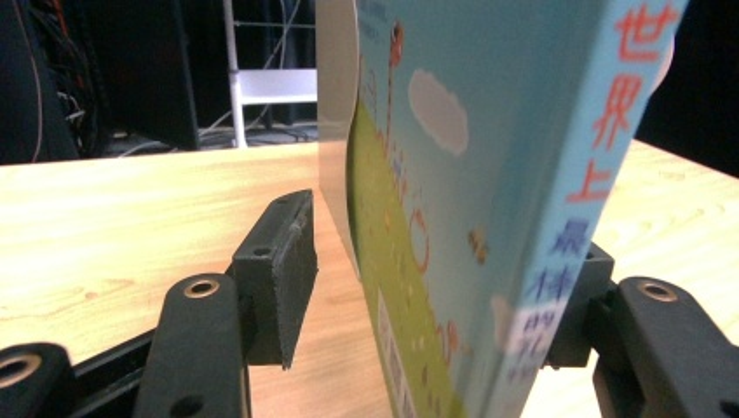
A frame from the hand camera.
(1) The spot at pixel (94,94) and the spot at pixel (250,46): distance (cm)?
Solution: The distance is about 67 cm.
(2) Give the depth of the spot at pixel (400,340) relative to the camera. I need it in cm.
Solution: Approximately 14 cm.
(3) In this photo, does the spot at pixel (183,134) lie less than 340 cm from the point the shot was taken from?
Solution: Yes
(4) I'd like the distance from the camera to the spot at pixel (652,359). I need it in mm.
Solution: Its depth is about 55 mm.
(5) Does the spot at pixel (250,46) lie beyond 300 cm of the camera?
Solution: No
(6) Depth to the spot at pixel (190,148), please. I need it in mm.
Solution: It's 1489 mm away.
